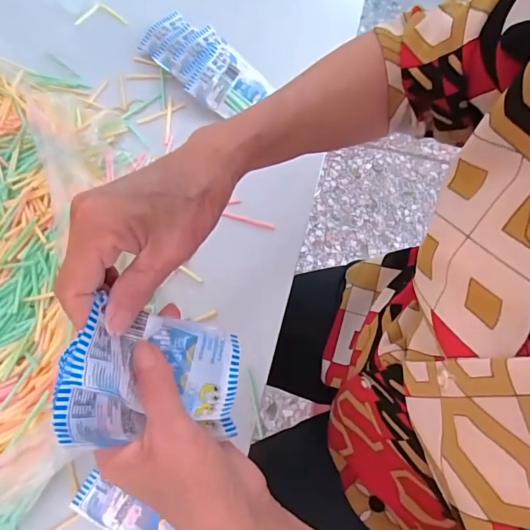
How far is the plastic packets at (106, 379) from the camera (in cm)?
24.2
